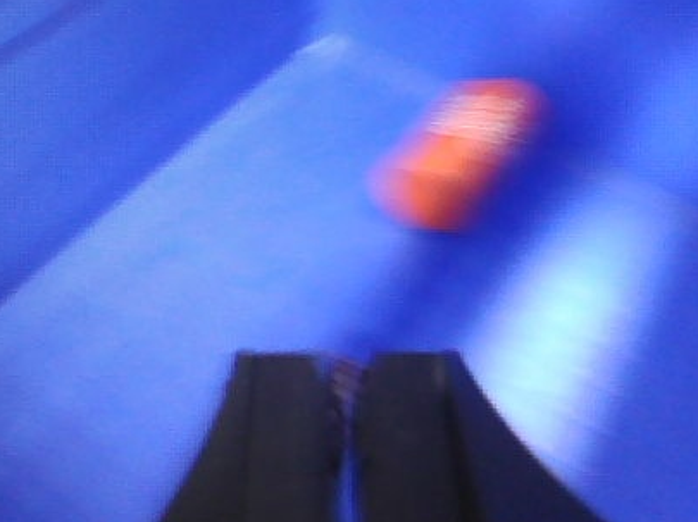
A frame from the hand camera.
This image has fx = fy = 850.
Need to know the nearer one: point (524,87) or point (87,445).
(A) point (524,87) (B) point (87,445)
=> (B) point (87,445)
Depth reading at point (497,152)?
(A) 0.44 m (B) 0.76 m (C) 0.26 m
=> (A) 0.44 m
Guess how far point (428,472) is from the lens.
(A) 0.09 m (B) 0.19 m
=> (A) 0.09 m
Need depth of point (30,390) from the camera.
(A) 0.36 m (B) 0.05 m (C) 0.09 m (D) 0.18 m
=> (A) 0.36 m
